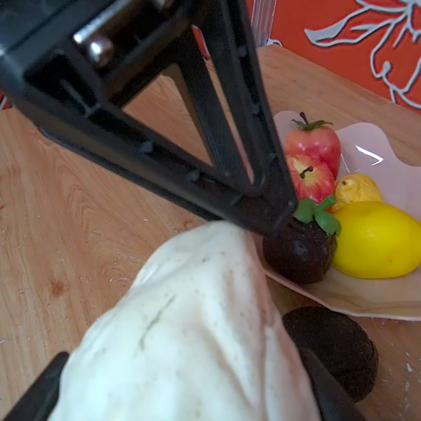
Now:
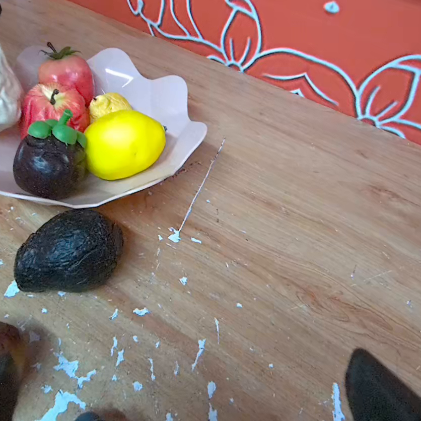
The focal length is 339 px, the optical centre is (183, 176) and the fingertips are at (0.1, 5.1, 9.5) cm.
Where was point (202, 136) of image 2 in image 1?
out of view
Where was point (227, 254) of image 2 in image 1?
out of view
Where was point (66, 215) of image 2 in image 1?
[318, 312]
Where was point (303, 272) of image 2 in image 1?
out of view
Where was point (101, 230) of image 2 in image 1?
[363, 351]
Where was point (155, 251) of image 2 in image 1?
[403, 385]
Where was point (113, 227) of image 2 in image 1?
[372, 347]
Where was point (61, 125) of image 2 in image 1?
[322, 211]
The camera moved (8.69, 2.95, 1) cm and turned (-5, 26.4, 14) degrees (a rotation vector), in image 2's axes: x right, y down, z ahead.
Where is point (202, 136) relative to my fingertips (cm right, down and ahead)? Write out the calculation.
In image 1: out of view, so can't triangulate
Estimated depth ≈ 33.2 cm
Right of the camera ≈ 1.8 cm
Down from the camera ≈ -3.7 cm
From the fingertips = (right, down, depth) - fingertips = (1.8, -3.7, 33.2) - (0.1, 5.1, 9.5) = (1.7, -8.8, 23.7) cm
If I closed now, would that point be between the fingertips? no
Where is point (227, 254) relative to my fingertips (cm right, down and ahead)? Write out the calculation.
In image 1: out of view, so can't triangulate
Estimated depth ≈ 32.3 cm
Right of the camera ≈ 4.2 cm
Down from the camera ≈ 6.9 cm
From the fingertips = (right, down, depth) - fingertips = (4.2, 6.9, 32.3) - (0.1, 5.1, 9.5) = (4.1, 1.8, 22.8) cm
If I closed now, would that point be between the fingertips? no
